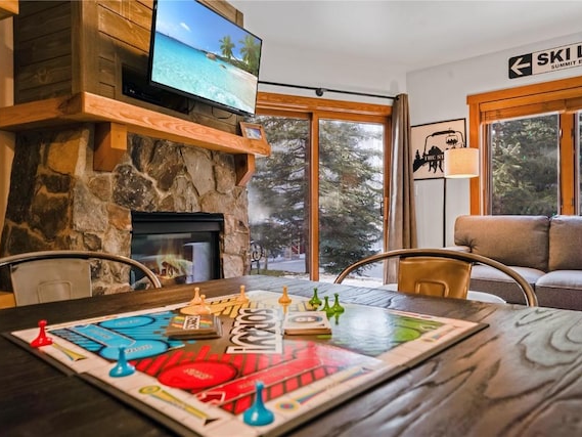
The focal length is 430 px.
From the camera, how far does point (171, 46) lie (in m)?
2.41

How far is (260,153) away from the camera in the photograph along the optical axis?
328 cm

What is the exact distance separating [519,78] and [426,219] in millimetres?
1643

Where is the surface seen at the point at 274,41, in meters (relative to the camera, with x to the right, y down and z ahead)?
(-0.15, -1.65, 4.03)

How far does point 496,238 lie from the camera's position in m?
3.68

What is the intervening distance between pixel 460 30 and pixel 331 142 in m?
1.56

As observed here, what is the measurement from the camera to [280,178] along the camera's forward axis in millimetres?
4276

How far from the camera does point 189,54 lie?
8.36 feet

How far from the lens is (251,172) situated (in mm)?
3280

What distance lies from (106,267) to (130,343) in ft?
5.94

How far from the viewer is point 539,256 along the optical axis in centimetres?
349

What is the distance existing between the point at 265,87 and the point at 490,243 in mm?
2462

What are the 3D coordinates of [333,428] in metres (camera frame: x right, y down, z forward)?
(0.04, 0.21, 0.44)

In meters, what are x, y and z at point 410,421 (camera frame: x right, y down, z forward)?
(0.13, 0.21, 0.45)

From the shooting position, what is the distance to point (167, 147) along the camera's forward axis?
2.75 meters

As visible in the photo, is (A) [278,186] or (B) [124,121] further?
(A) [278,186]

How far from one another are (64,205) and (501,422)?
7.42 ft

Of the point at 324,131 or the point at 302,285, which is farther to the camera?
the point at 324,131

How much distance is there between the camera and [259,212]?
416cm

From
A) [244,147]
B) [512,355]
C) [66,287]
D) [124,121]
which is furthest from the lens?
[244,147]

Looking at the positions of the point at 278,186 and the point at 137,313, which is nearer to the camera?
the point at 137,313

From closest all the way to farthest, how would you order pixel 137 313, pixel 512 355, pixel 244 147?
1. pixel 512 355
2. pixel 137 313
3. pixel 244 147

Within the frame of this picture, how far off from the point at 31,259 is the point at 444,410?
47.7 inches
